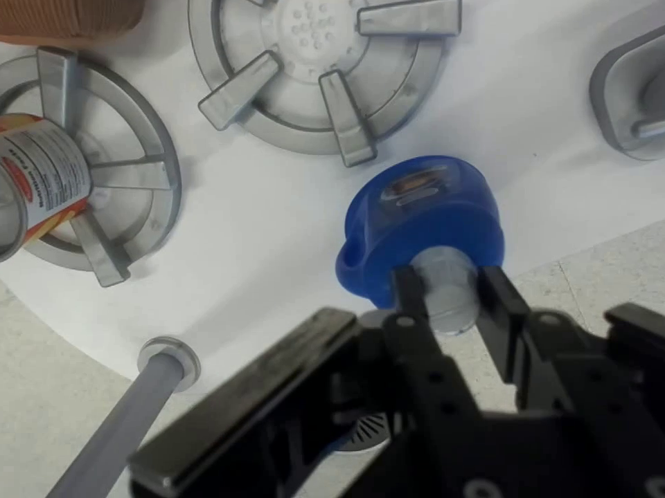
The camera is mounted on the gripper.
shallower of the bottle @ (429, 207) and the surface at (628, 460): The surface at (628, 460).
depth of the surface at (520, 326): 0.132m.
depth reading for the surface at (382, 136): 0.271m.
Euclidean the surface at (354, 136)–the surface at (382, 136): 0.023m.
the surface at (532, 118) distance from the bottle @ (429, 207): 0.120m.
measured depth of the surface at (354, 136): 0.255m.
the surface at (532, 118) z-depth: 0.259m.
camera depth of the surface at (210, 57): 0.271m.
